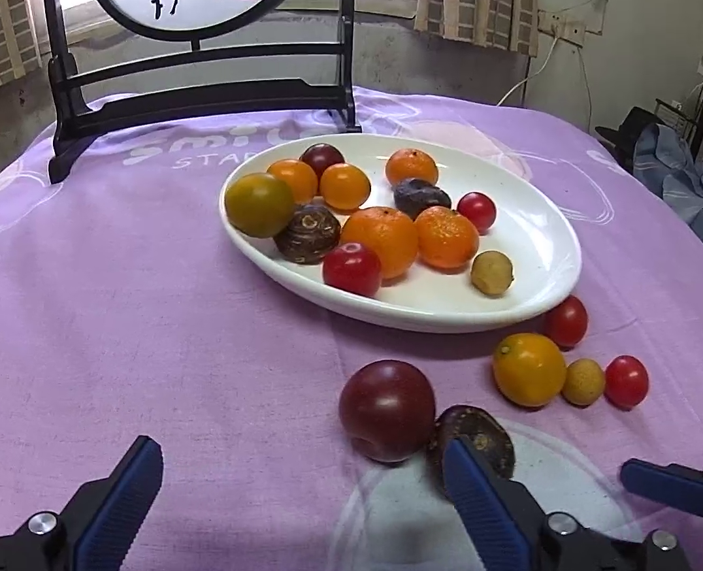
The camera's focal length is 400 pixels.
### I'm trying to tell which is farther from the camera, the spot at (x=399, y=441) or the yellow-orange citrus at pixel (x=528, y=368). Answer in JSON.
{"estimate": "yellow-orange citrus at pixel (x=528, y=368)"}

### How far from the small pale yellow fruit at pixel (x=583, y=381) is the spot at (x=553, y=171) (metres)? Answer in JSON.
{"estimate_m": 0.328}

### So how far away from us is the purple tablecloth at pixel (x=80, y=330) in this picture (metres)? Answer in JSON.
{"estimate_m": 0.196}

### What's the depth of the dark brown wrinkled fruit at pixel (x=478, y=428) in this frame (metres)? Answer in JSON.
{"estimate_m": 0.156}

